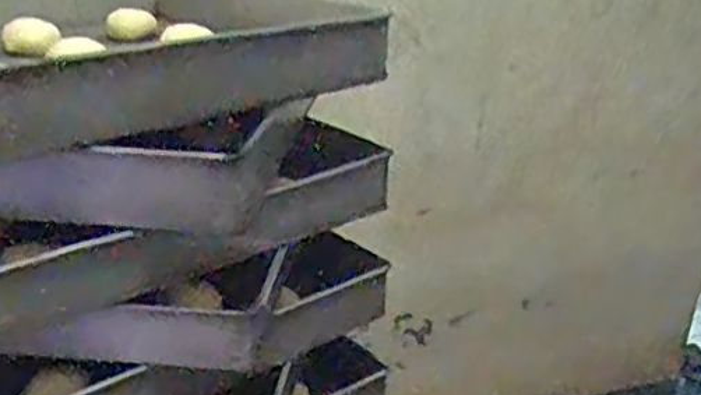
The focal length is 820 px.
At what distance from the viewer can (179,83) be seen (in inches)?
24.49

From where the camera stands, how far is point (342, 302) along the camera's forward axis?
0.841 m

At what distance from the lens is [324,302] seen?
2.758ft

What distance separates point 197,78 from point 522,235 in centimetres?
53.4

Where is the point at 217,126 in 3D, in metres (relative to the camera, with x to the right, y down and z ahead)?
(-0.105, -0.056, 0.649)

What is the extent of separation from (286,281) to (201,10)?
390mm

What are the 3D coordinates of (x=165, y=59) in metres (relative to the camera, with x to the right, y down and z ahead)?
(-0.136, -0.102, 0.611)

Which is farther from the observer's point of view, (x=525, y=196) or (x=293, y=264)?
(x=525, y=196)

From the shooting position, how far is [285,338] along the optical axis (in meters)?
0.841

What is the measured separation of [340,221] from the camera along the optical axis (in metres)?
0.812

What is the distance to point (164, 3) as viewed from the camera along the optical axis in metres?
1.046

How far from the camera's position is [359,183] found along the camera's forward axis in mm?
790

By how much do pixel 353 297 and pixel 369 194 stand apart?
117 mm

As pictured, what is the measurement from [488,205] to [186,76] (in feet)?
1.712

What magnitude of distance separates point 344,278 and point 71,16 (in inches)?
18.73

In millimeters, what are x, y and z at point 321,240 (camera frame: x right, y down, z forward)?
(-29, 44, 822)

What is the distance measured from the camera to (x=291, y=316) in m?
0.847

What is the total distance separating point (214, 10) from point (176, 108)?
1.329 ft

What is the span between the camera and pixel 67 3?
39.19 inches
